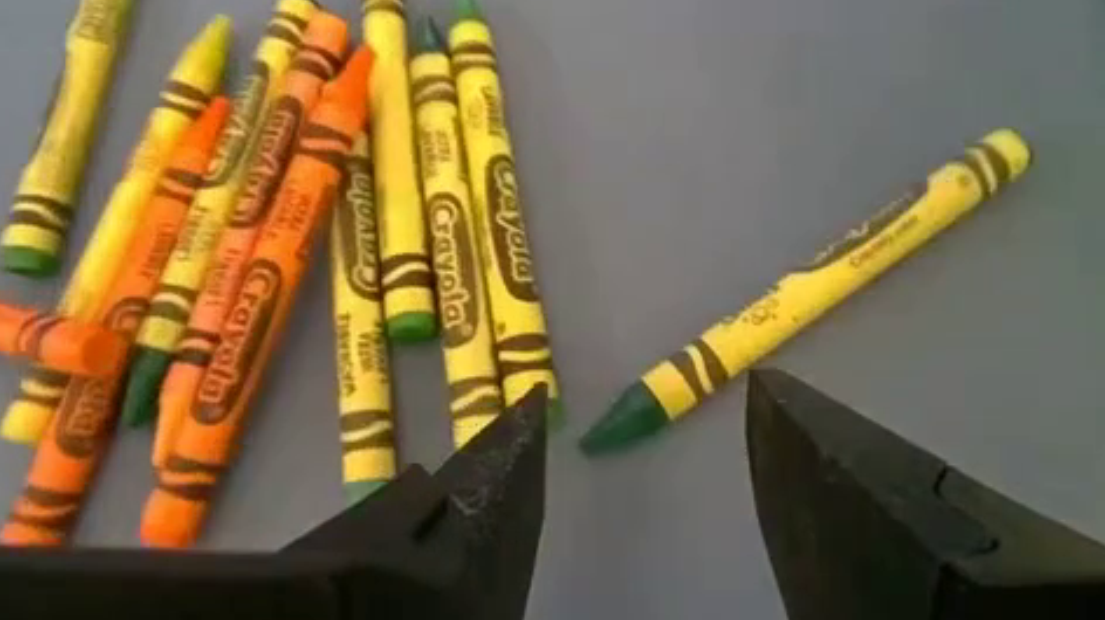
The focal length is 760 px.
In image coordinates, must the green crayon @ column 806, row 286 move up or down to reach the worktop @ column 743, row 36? up
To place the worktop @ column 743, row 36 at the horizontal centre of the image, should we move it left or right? left
